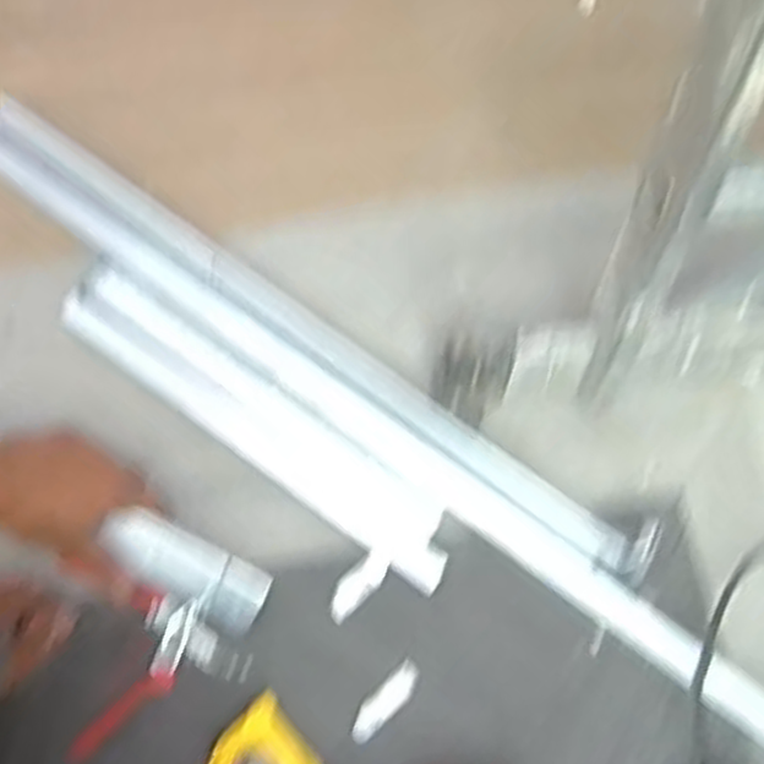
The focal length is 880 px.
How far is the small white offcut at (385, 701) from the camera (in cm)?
71.7
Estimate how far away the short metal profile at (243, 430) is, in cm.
75.2
